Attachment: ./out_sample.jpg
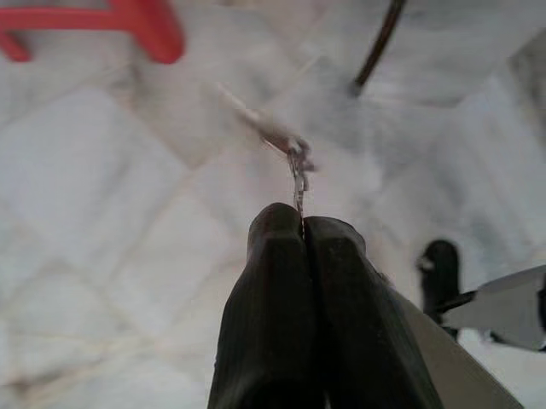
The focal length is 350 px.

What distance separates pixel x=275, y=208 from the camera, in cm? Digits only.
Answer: 9.2
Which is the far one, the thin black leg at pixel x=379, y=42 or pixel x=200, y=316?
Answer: pixel x=200, y=316
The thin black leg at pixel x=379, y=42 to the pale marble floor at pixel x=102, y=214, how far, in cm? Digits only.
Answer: 58.7
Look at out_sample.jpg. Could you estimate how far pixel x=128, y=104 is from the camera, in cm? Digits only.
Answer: 67.3
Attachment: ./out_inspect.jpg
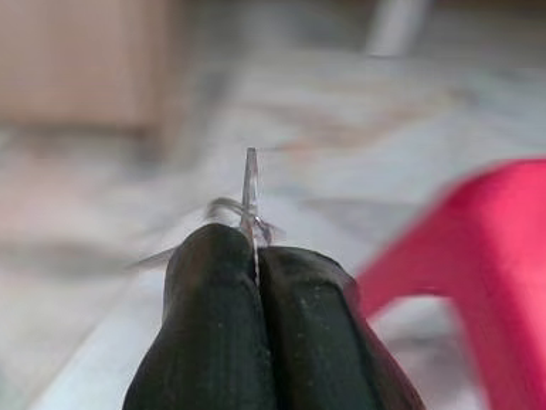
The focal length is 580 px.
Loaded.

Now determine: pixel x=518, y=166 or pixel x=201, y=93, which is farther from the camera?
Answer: pixel x=201, y=93
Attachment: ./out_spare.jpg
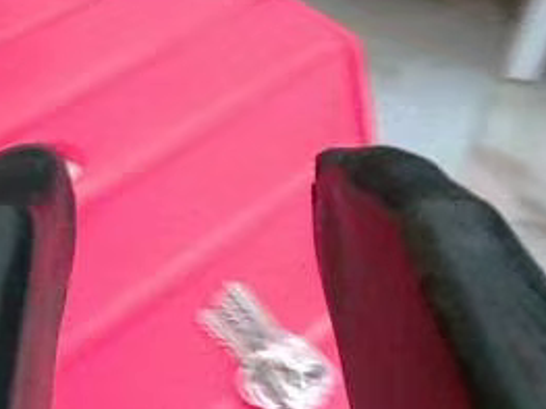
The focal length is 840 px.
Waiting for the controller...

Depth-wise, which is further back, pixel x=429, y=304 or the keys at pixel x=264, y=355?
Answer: keys at pixel x=264, y=355
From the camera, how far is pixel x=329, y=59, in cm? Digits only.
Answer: 34.3
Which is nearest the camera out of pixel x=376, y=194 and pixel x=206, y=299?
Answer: pixel x=376, y=194
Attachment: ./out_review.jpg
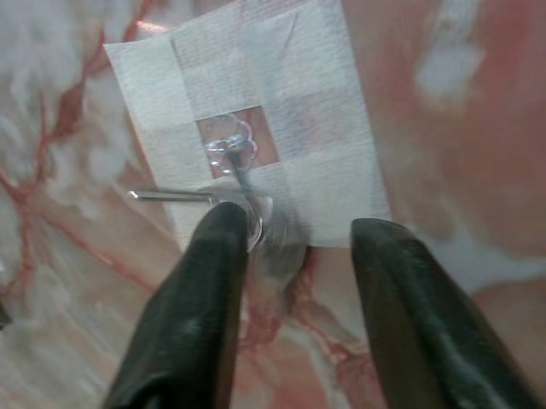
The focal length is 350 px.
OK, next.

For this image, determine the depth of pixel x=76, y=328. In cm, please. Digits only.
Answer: 26.4
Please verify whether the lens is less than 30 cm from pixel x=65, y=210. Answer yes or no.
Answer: yes
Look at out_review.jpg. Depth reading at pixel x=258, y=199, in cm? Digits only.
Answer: 14.3
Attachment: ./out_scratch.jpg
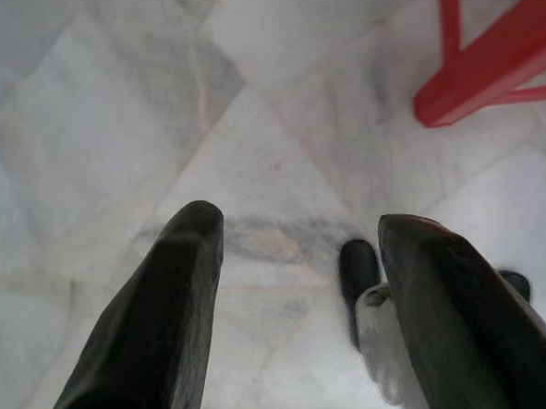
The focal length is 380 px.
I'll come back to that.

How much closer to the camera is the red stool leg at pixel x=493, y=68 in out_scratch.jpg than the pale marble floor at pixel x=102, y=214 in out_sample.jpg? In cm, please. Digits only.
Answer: 24.0
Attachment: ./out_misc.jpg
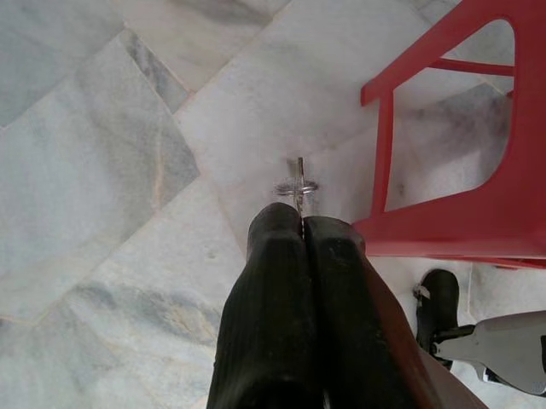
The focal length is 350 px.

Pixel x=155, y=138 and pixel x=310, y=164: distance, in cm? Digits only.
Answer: 29.4
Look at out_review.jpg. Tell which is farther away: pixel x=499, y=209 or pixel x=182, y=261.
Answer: pixel x=499, y=209
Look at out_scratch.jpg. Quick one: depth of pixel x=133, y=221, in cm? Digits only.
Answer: 64.8
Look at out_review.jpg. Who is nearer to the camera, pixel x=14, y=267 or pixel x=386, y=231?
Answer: pixel x=386, y=231
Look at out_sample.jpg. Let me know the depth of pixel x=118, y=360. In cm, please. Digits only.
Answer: 67.0
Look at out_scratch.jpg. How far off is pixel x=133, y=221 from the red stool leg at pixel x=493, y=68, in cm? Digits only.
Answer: 57.4
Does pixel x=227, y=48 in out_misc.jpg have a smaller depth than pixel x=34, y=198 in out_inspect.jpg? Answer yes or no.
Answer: yes
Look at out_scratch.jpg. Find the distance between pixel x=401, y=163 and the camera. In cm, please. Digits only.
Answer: 62.1
